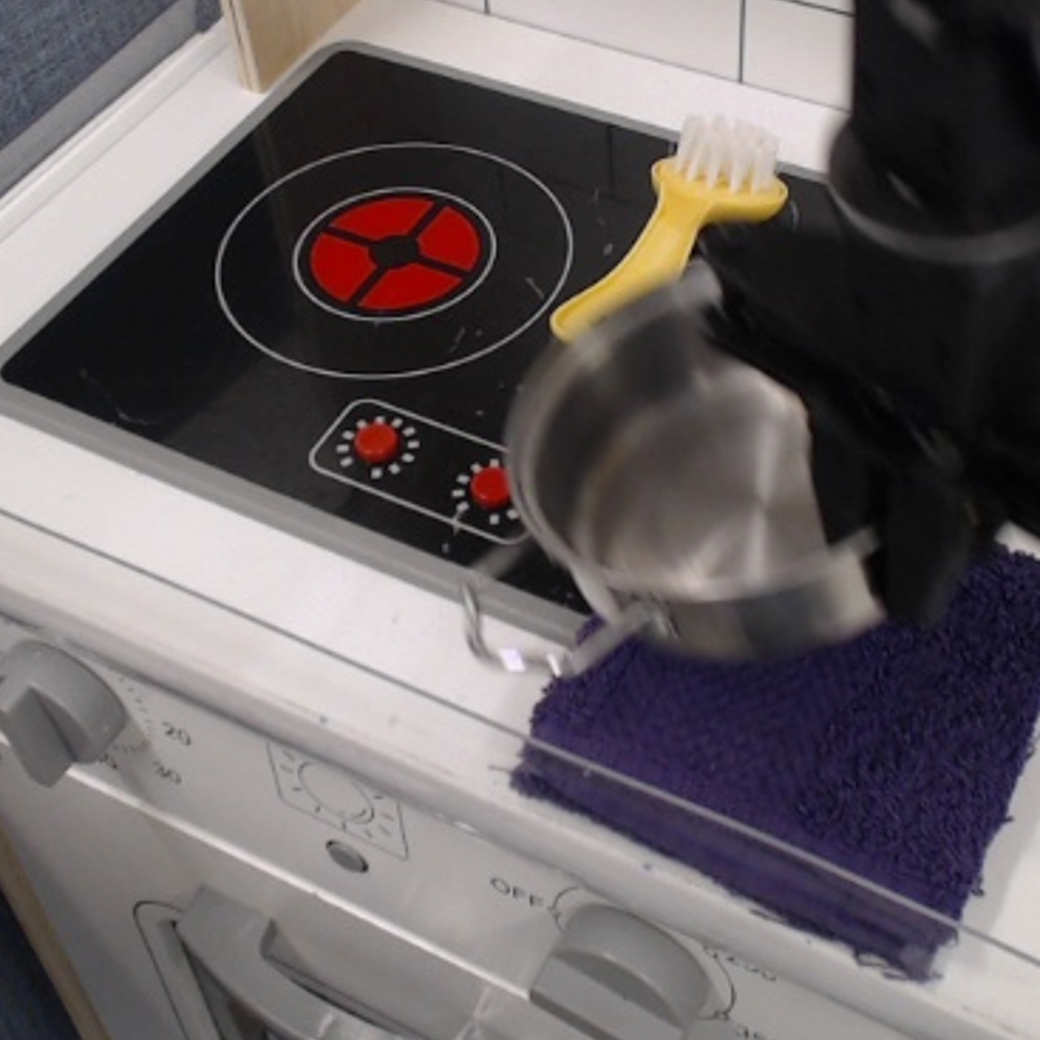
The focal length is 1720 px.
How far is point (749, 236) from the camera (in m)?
0.326
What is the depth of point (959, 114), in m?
0.247
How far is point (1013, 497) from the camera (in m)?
0.308
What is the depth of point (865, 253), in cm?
28.3
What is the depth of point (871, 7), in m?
0.250
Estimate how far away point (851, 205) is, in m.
0.266
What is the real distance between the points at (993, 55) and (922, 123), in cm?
2.1
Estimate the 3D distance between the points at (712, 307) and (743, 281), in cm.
2.0
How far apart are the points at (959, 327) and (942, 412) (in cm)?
2.2
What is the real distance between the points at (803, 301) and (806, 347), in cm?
1.9
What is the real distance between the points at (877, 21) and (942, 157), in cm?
2.2
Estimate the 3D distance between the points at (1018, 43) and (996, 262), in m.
0.038
